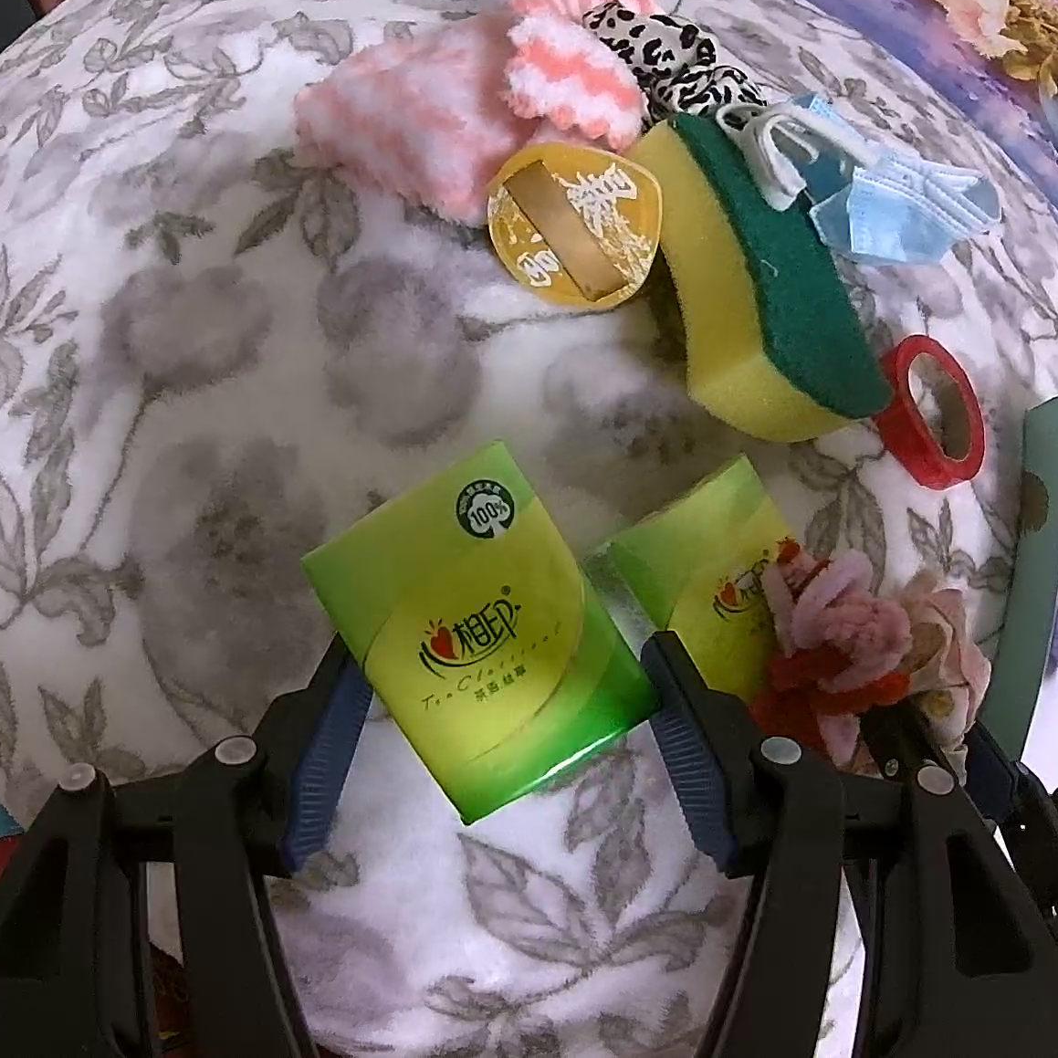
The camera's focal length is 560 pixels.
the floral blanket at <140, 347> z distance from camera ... 15.0 cm
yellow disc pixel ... <578, 228>
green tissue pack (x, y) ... <477, 630>
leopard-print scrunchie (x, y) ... <660, 46>
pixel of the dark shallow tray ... not visible
